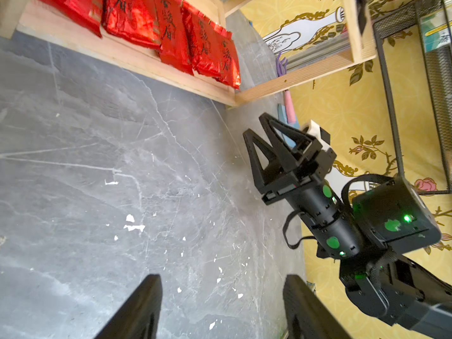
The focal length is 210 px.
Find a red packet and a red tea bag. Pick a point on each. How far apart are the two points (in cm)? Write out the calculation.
Red packet: at (174, 54), depth ≈ 24.9 cm
Red tea bag: at (130, 22), depth ≈ 20.2 cm
Difference in the image plane ≈ 3.3 cm
Depth difference = 24.9 − 20.2 = 4.7 cm
Distance = √(difference in the image plane² + depth difference²) = √(3.3² + 4.7²) = 5.7 cm
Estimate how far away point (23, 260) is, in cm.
15.2
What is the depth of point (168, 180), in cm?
26.9
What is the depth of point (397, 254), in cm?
25.1
